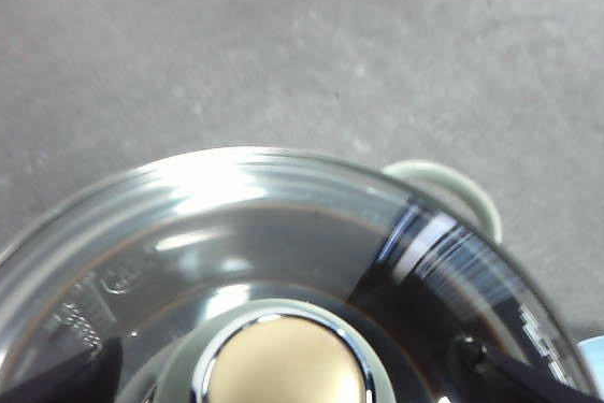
To center on the lid near (x=57, y=350), the arm must translate left.
The distance from the camera to the lid near (x=57, y=350) is 0.192 meters.
